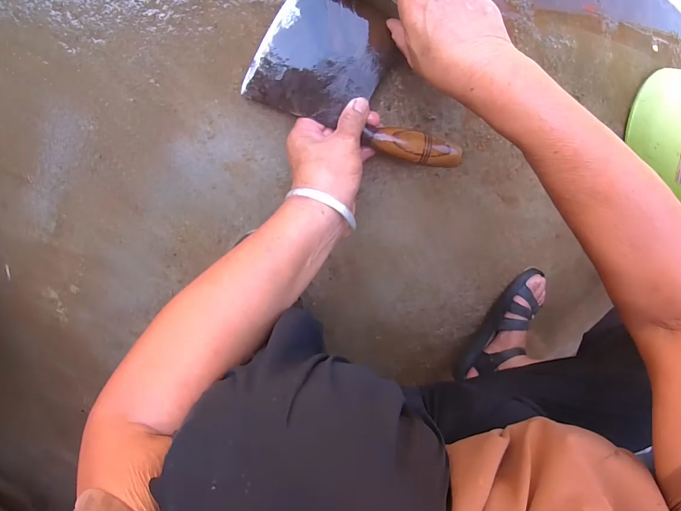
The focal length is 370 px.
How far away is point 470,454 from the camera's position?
181 millimetres

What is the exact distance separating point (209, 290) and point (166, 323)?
3.7 centimetres

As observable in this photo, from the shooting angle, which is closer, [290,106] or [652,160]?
[290,106]

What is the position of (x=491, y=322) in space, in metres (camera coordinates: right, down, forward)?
(0.254, 0.113, 0.574)

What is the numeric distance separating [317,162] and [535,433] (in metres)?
0.253

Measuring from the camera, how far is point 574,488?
0.129m

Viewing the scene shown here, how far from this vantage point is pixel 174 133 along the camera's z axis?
0.322 meters

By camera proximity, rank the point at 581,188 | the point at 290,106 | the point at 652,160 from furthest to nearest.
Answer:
1. the point at 652,160
2. the point at 290,106
3. the point at 581,188

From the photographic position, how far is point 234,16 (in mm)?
274

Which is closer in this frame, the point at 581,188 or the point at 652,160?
the point at 581,188

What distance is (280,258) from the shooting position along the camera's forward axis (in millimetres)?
257

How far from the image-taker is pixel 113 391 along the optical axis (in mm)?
190

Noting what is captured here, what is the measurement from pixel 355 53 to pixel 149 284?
1.153 feet

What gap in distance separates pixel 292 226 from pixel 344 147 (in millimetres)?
80

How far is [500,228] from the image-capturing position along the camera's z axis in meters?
0.485

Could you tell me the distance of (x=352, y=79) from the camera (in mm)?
314

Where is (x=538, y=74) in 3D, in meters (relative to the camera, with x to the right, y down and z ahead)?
(0.125, -0.117, 0.189)

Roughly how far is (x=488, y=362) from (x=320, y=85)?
48.4cm

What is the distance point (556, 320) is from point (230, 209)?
25.49 inches

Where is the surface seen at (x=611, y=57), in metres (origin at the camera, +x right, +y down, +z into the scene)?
(0.375, -0.282, 0.352)

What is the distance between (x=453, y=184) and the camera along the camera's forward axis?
426mm

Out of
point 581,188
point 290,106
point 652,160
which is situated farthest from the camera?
point 652,160
